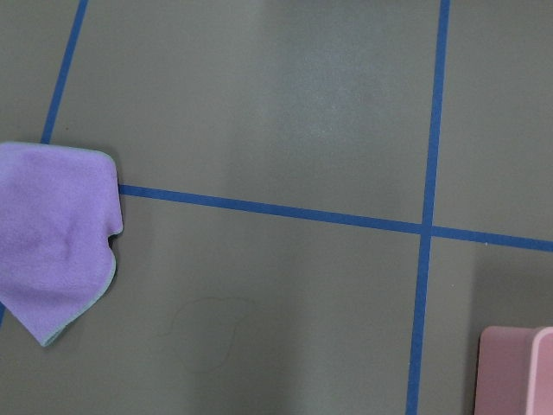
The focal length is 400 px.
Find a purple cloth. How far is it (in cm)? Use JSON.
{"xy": [60, 209], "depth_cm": 37.2}
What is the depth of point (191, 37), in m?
0.434
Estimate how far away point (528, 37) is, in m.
0.414
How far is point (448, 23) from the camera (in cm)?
42.2
